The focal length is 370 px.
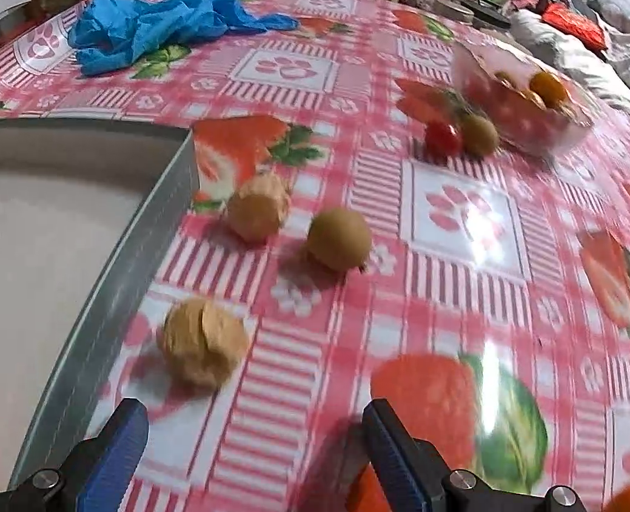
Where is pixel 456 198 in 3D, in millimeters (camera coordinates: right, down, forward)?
(80, -34, 200)

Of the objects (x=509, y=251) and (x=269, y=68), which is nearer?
(x=509, y=251)

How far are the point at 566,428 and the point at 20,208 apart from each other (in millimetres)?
286

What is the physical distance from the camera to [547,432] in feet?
0.412

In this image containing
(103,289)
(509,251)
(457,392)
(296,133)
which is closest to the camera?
(103,289)

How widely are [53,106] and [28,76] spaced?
0.079 meters

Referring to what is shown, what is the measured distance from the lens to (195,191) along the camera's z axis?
6.60 inches

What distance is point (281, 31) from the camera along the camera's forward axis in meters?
0.326

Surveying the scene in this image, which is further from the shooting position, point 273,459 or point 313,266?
point 313,266

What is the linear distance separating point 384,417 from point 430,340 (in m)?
0.051

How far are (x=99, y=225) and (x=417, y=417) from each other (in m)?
0.156

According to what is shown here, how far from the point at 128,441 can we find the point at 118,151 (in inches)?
5.16

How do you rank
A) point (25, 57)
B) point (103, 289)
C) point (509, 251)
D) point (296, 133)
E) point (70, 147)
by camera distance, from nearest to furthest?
point (103, 289), point (70, 147), point (509, 251), point (296, 133), point (25, 57)

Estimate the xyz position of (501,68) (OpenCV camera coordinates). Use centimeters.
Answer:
(17.5, -17.4, 28.1)

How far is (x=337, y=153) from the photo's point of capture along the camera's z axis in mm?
205

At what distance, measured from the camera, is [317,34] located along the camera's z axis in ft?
1.080

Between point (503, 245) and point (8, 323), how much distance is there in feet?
0.788

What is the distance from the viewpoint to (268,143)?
0.203 metres

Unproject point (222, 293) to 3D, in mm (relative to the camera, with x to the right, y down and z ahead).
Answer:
(-36, 14, 142)

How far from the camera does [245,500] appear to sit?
98mm

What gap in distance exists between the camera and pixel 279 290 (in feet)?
0.481

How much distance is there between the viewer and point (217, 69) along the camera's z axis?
10.11 inches

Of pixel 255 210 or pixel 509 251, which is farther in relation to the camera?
pixel 509 251
